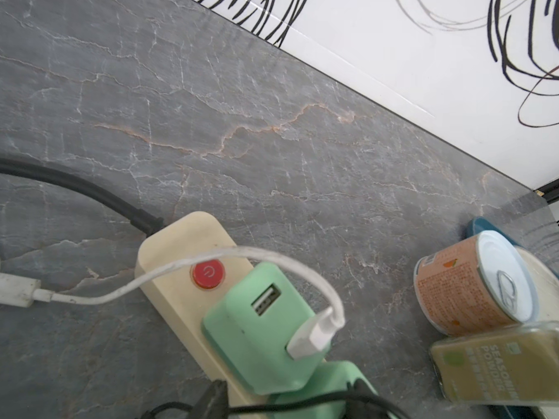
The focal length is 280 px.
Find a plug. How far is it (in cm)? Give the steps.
Pixel: (250, 324)
Edge pixels: (230, 289), (307, 382)
Size in the image = √((307 - 230)² + (382 - 289)²) = 121 px
Actual size ≈ 3.9 cm
Distance from the camera = focal length × actual size / size in the image = 280 × 3.9 / 121 = 9.0 cm
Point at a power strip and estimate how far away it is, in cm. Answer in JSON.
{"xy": [196, 234], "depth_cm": 14.7}
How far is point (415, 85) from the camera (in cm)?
39.5
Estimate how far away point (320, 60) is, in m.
0.362
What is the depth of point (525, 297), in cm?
22.6
